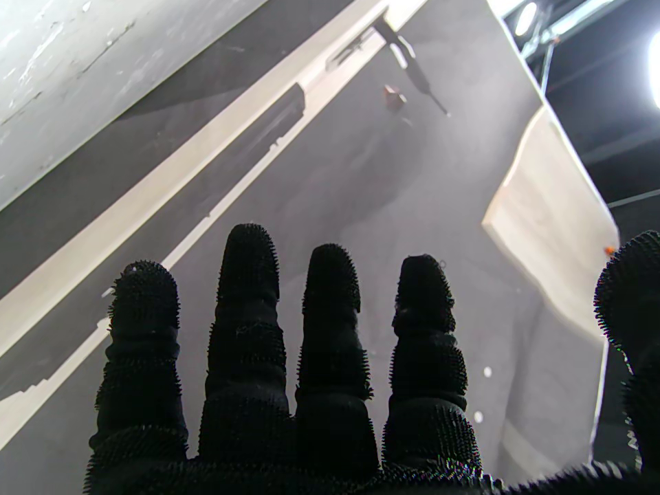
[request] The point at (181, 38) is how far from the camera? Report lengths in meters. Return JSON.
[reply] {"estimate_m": 0.447}
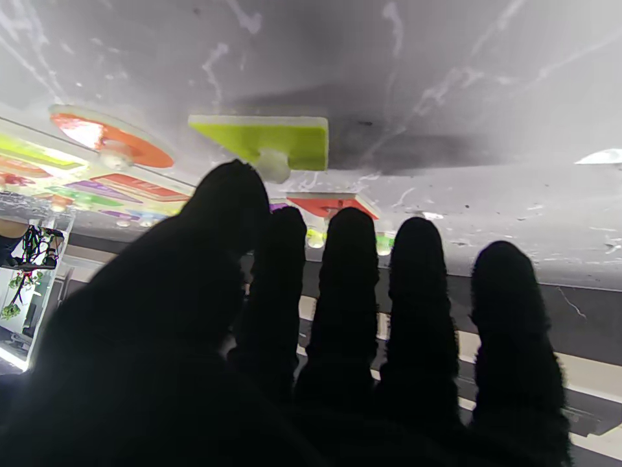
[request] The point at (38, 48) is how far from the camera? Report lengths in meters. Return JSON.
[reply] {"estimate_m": 0.090}
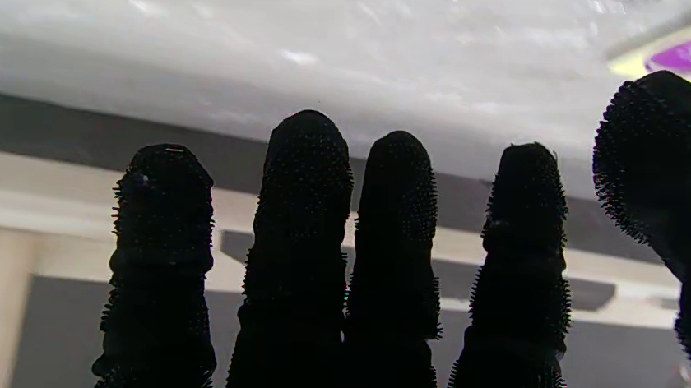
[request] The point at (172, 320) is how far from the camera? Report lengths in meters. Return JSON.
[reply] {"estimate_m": 0.100}
